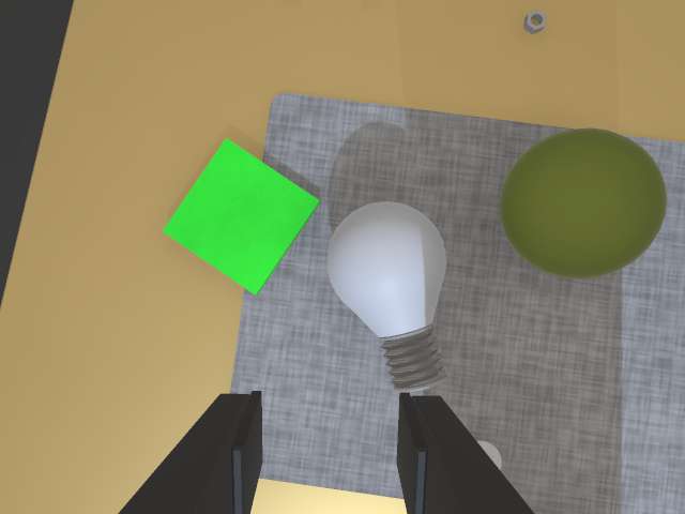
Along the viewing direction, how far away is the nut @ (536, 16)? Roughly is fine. 10 inches.
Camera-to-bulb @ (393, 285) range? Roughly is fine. 8 inches.
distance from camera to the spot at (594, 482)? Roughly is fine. 10 inches.
